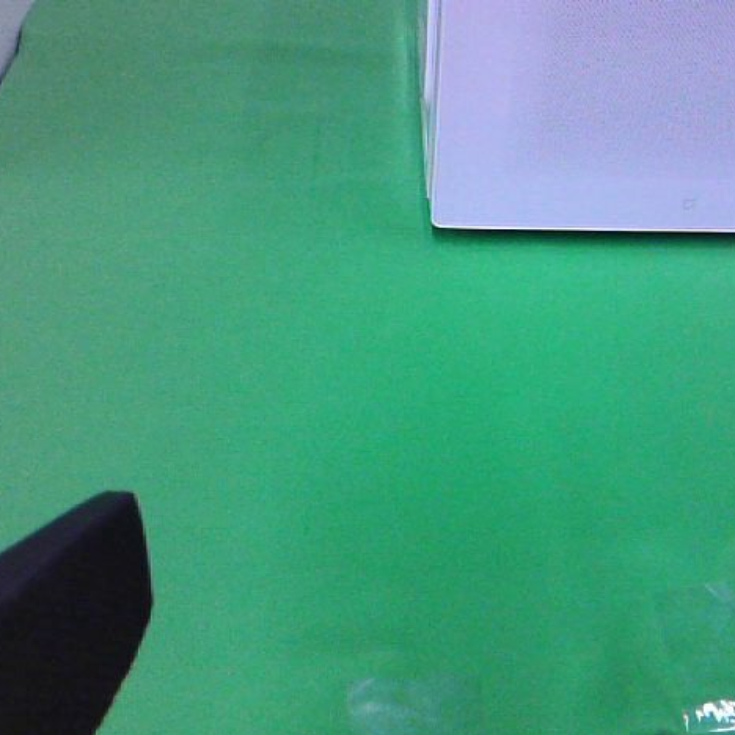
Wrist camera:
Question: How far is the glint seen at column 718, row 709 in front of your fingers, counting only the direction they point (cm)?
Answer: approx. 17.2cm

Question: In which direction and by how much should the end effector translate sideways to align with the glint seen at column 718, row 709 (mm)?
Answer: 119mm to the right

